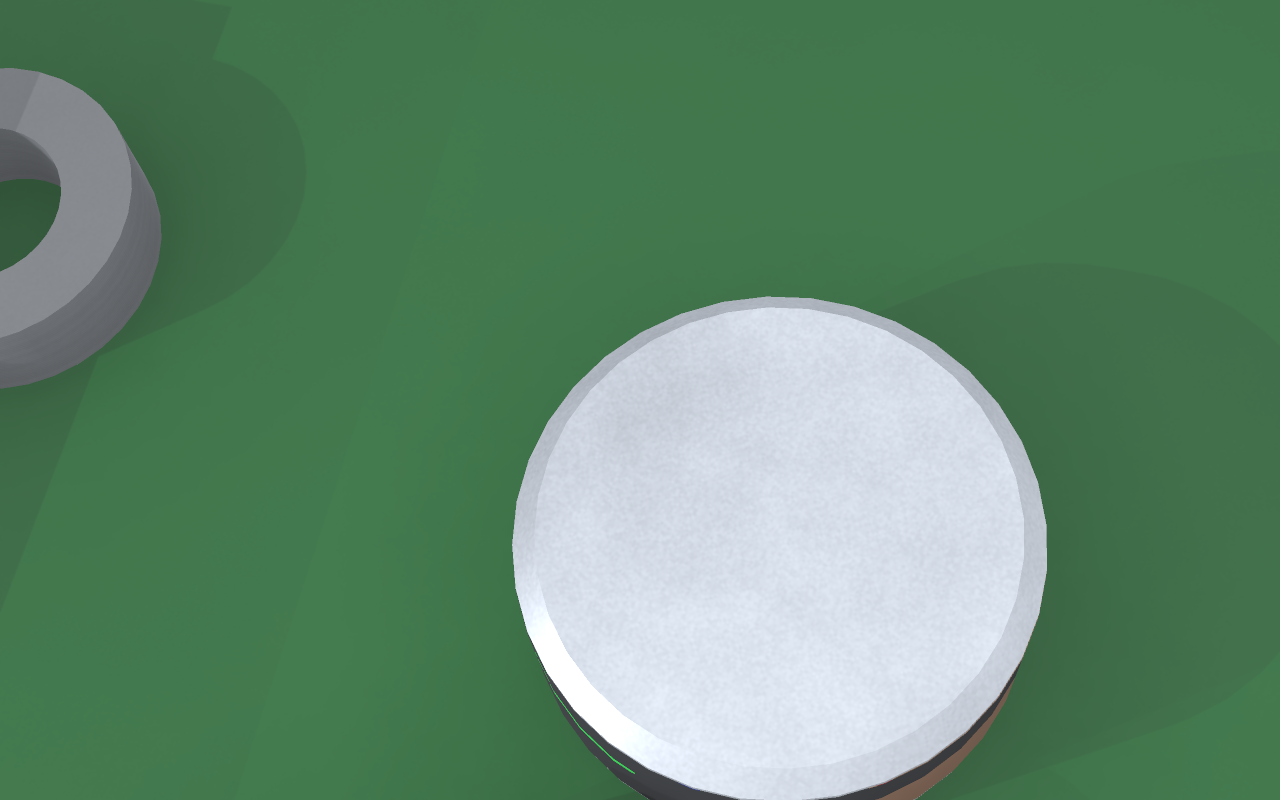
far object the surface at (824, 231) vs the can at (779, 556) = surface at (824, 231)
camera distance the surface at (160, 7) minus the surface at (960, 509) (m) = 0.091
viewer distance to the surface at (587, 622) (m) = 0.307
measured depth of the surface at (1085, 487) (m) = 0.347
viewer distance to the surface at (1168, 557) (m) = 0.341
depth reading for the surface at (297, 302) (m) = 0.372
